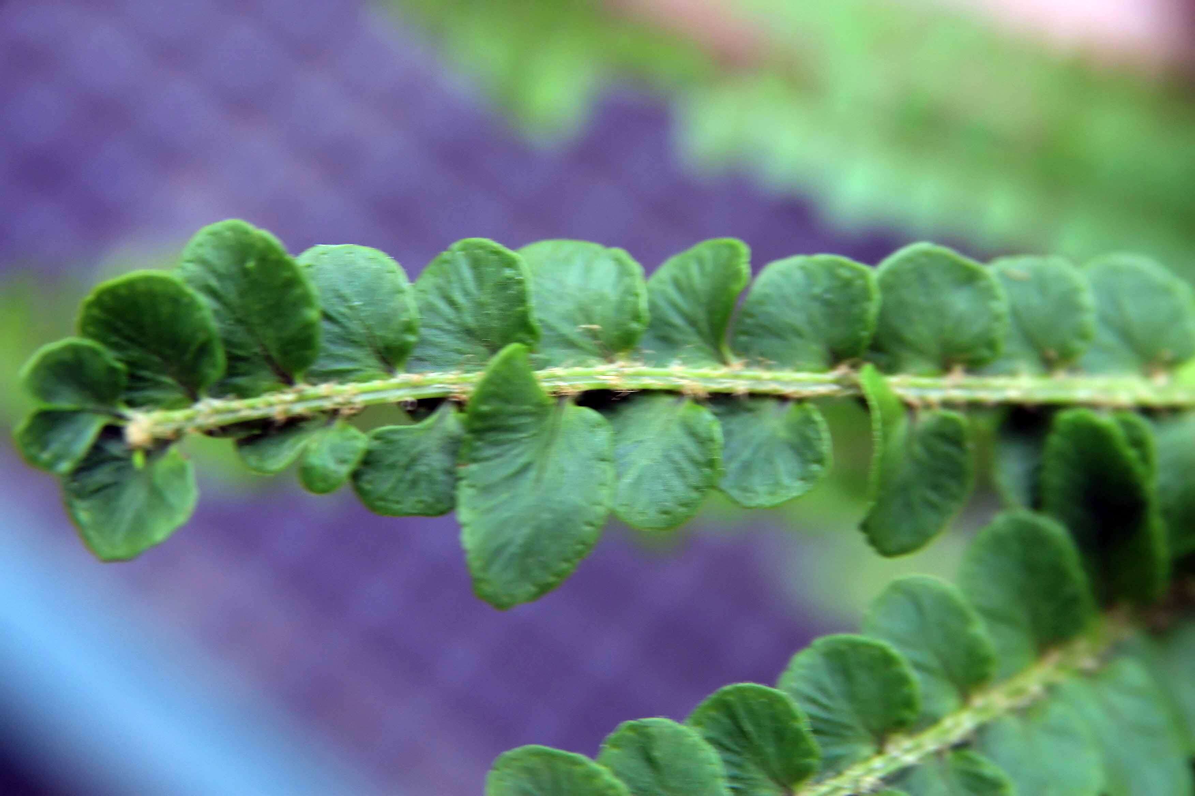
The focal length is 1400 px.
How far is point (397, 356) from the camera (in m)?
0.109
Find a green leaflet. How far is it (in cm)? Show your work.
Position in the image: (528, 482)
Opposite edges: (526, 349), (526, 601)
Span in pixels = 601 − 349 = 252 px
Physical span ≈ 1.9 cm
Depth = focal length × physical span / span in pixels = 1400 × 1.9 / 252 = 10.6 cm
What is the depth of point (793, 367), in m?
0.120
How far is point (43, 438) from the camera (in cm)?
10.0
